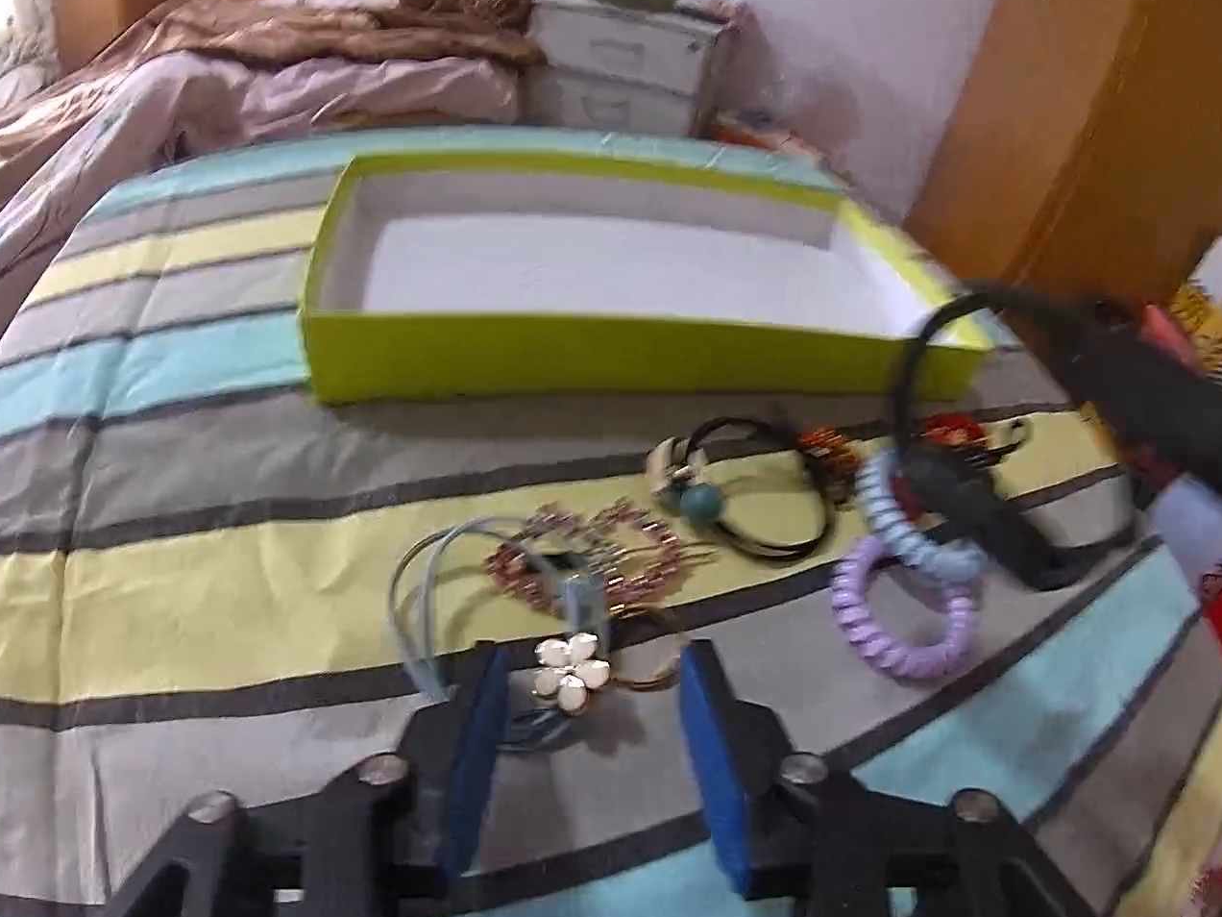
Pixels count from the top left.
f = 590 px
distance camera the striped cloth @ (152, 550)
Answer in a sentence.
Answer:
From where the picture was taken, the striped cloth @ (152, 550) is about 12.7 cm away.
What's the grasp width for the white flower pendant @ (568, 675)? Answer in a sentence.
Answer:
From the image, the width of the white flower pendant @ (568, 675) is estimated at 1.6 cm.
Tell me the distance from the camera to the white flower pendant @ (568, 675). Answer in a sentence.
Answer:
The camera sees the white flower pendant @ (568, 675) at a depth of 11.8 cm.
